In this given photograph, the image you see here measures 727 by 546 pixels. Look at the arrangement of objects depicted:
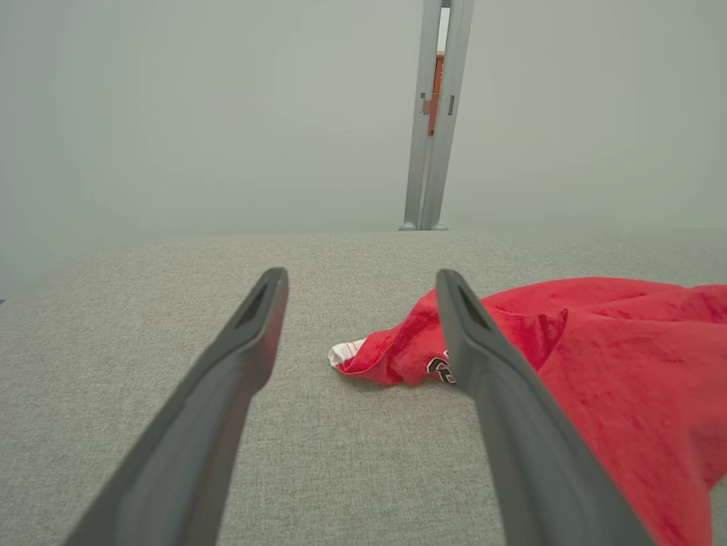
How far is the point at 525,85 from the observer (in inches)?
26.43

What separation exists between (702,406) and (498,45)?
63.9 centimetres

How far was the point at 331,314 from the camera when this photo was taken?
1.049 ft

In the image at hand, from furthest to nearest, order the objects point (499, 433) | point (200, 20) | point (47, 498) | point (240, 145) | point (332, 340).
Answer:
point (240, 145) > point (200, 20) > point (332, 340) > point (47, 498) > point (499, 433)

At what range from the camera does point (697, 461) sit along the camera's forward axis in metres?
0.19

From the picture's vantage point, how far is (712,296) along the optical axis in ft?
0.86

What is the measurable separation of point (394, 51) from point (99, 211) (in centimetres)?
64.6

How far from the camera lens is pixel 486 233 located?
477 millimetres

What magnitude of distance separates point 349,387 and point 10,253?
0.89m

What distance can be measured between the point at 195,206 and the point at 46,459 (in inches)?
23.58

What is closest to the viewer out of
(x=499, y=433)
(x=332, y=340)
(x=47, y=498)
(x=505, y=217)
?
(x=499, y=433)

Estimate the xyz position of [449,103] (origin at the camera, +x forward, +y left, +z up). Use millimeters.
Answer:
(677, -159, 314)

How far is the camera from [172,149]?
66.8 cm

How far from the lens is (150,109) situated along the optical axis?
626 mm

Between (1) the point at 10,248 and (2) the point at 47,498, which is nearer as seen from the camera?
(2) the point at 47,498

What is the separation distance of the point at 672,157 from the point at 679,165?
0.108 feet

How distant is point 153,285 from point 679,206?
1075mm

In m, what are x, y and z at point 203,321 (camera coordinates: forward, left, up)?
(0.308, 0.135, -0.041)

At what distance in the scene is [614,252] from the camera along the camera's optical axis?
17.56 inches

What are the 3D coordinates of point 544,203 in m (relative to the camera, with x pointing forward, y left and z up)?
(0.808, -0.394, 0.151)

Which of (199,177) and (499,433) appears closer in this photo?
(499,433)

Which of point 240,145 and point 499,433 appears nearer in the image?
point 499,433

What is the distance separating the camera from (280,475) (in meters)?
0.21
